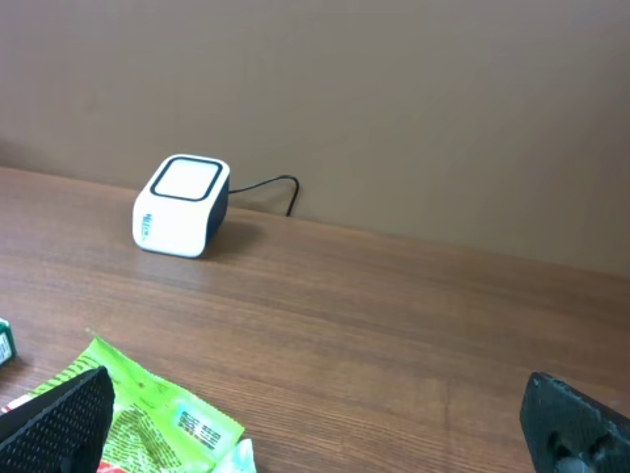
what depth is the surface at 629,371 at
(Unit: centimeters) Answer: 40.7
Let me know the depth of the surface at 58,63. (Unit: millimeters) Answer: 613
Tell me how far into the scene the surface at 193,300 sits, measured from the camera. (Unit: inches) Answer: 16.9
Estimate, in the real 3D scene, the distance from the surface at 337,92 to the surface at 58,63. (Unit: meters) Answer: 0.410
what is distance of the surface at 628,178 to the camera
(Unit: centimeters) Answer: 54.1
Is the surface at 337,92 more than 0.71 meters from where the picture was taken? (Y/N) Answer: N
